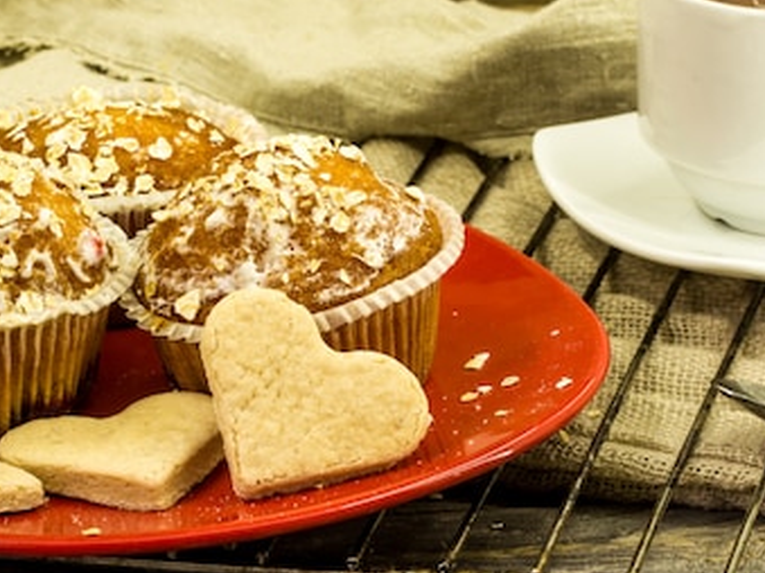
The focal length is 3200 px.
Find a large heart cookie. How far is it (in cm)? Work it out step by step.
Location: (303, 398)
Edge pixels: (201, 339), (407, 456)
Apparent span = sqrt((407 - 201)^2 + (456 - 339)^2) = 237 px
Real span ≈ 4.9 cm
Distance from the camera = focal length * real span / apparent span = 3200 * 4.9 / 237 = 66.2 cm
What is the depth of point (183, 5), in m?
0.919
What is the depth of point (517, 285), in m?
0.753
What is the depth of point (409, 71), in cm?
85.5
